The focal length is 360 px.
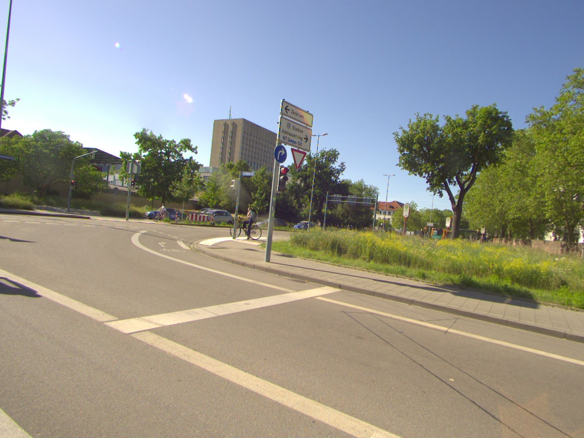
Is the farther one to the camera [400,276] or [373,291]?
[400,276]

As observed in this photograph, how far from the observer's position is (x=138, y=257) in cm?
1078

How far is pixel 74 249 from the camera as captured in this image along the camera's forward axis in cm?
1075

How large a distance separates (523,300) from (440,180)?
16348 millimetres

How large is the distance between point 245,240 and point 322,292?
36.1ft

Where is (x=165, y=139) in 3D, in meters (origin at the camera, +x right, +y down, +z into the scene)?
(-19.72, -11.84, 57.62)

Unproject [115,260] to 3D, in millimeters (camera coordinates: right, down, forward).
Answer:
(-4716, 1067, 9857)

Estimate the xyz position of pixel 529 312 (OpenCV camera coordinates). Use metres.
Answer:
(5.65, 2.15, 8.25)

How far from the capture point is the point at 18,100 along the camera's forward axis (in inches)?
2291

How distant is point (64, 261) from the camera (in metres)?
8.72

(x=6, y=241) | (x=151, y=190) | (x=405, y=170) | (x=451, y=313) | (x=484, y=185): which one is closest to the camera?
(x=451, y=313)

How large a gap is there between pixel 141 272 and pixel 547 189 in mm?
36988

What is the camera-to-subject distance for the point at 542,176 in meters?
33.3

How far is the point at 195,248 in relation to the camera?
48.6 ft

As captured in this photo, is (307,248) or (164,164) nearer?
(307,248)

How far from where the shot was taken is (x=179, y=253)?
13.1 metres

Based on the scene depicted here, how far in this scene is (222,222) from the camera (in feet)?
117

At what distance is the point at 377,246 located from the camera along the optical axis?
14166mm

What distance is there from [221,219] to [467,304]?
3119cm

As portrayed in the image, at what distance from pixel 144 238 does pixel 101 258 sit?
6325 millimetres

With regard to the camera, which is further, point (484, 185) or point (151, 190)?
point (151, 190)

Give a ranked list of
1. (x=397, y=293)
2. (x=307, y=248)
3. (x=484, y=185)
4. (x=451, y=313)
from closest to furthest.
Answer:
(x=451, y=313)
(x=397, y=293)
(x=307, y=248)
(x=484, y=185)

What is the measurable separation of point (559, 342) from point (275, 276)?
6.70 metres
